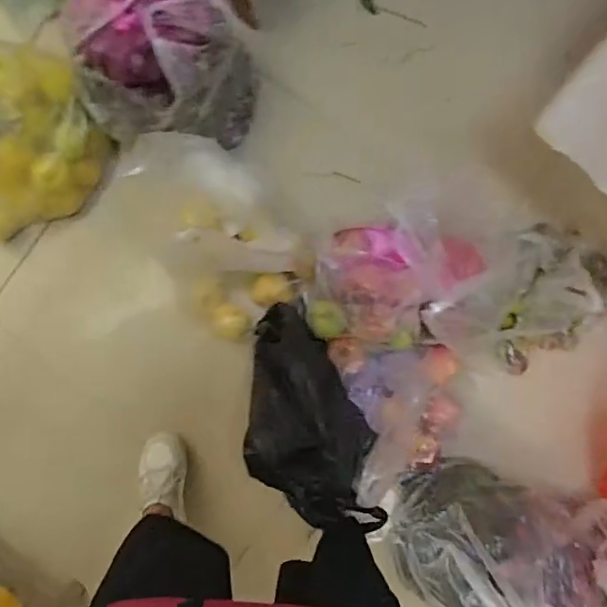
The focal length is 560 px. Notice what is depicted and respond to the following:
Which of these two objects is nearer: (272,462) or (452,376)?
(272,462)

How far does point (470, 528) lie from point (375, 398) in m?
0.295

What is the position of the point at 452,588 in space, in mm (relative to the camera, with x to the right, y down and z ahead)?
(268, 517, 978)

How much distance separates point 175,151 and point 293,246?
30.0 cm

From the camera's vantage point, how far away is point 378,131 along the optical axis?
1.290 m

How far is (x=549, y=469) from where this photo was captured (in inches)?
46.82

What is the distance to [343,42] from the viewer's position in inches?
50.94

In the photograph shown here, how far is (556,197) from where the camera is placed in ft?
4.162

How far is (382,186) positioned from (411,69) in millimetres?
259

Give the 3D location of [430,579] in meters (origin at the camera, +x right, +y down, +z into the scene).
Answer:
(0.232, 0.507, 0.990)

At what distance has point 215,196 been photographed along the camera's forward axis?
3.750ft

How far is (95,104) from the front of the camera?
1.128 m

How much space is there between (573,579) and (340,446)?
1.748ft

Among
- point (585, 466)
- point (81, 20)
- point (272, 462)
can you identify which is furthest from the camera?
point (585, 466)

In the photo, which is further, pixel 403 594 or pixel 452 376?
pixel 452 376

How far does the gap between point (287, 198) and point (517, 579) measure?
876 millimetres

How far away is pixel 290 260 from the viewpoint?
3.755ft

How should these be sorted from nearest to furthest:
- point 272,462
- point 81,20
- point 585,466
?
point 272,462
point 81,20
point 585,466

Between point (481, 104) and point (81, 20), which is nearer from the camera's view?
point (81, 20)

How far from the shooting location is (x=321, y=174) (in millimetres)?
1276

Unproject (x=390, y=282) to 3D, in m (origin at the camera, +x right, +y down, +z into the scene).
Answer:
(0.157, -0.034, 1.035)

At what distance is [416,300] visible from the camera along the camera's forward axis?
104.2 centimetres

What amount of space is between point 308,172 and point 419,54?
34.2cm
